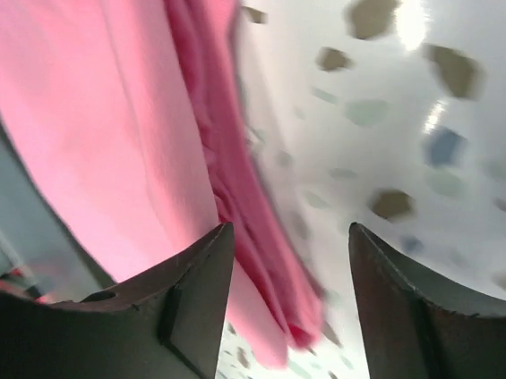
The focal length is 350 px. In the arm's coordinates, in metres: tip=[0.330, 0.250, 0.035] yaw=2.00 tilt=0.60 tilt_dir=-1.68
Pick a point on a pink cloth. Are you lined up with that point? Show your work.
Pink cloth: at (66, 99)
Where the gripper would land if it went straight down: (315, 203)
Gap right in the image: about -0.140 m
Gap up in the image: about 0.033 m
Image right, in the arm's axes = (cos(yaw), sin(yaw)) = (cos(2.00), sin(2.00)) = (-0.416, 0.909)
Image up, in the arm's axes = (-sin(yaw), cos(yaw)) = (-0.909, -0.416)
Move = gap right * image right + gap up * image up = -0.140 * (-0.416, 0.909) + 0.033 * (-0.909, -0.416) = (0.028, -0.141) m
Target = tip + move = (0.330, 0.250) + (0.028, -0.141) = (0.358, 0.109) m
Length of the move = sqrt(0.028^2 + (-0.141)^2) = 0.144 m
Lined up (within 0.02 m)? 0.144 >= 0.02, so no
